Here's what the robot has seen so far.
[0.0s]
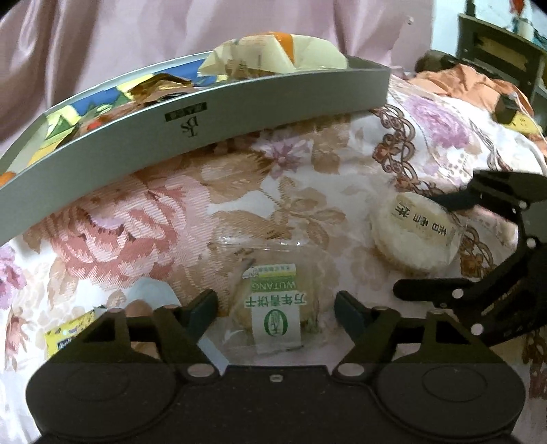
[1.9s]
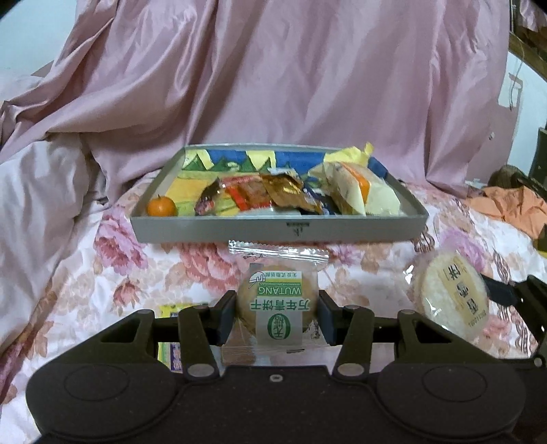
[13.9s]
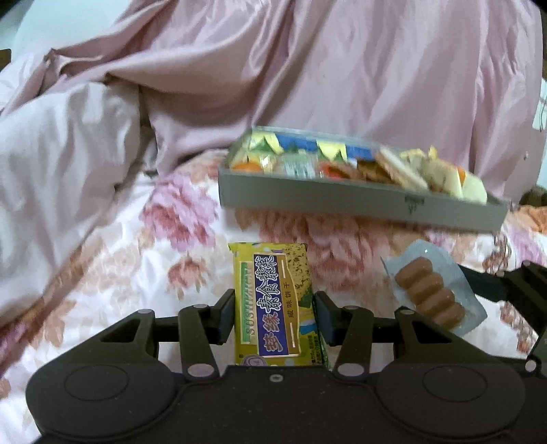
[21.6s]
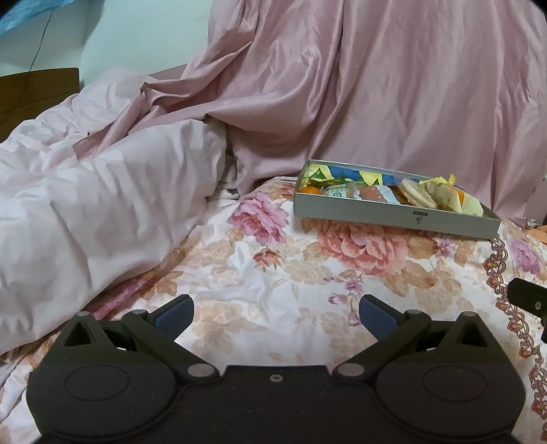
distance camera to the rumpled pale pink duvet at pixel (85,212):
21.1 cm.
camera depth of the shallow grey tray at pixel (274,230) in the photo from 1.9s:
26.3 cm.
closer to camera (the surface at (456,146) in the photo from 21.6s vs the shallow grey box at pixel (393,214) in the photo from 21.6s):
The shallow grey box at pixel (393,214) in the photo from 21.6s.
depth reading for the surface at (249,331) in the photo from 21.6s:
24.8 cm.
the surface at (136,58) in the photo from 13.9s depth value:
23.2 cm.
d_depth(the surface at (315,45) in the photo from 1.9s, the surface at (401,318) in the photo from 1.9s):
34.0 cm.
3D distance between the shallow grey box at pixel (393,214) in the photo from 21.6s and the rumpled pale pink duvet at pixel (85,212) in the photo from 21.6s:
38.0 cm.
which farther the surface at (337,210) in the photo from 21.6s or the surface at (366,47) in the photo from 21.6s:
The surface at (366,47) in the photo from 21.6s.
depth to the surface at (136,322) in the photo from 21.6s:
7.9 cm.
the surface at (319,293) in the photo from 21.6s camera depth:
31.8 cm.
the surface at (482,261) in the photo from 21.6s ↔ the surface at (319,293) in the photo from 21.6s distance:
29.8 cm.
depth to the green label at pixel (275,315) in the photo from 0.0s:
12.7 cm.
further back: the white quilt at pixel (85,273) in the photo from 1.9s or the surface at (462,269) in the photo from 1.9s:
The white quilt at pixel (85,273) in the photo from 1.9s.
